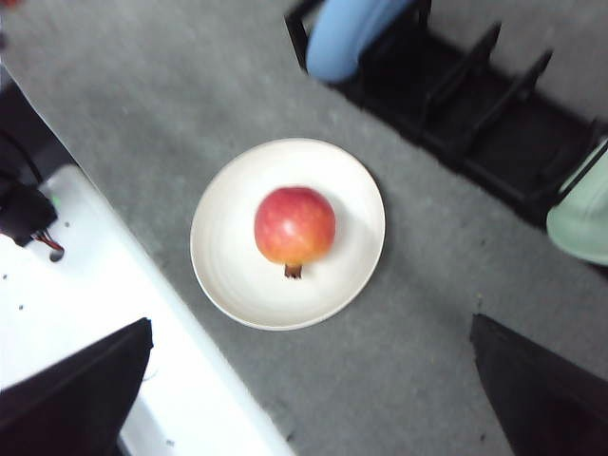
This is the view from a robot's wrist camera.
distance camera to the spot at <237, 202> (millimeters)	468
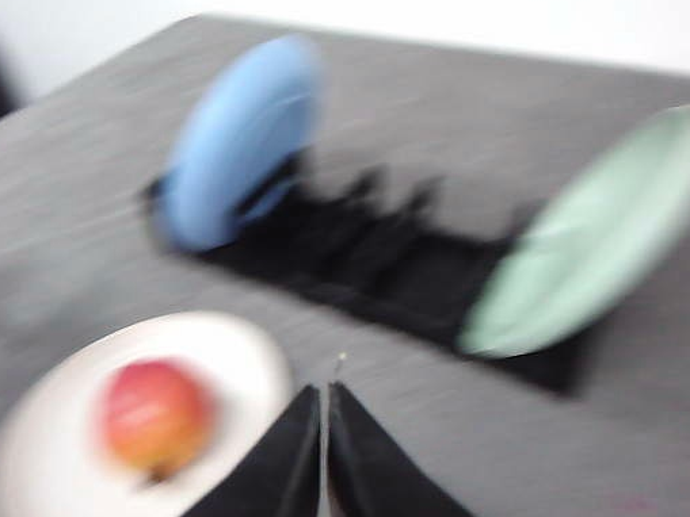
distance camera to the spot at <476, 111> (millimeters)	729
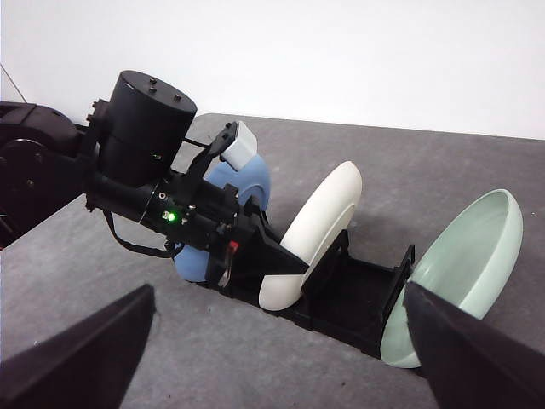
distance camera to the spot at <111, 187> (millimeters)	345
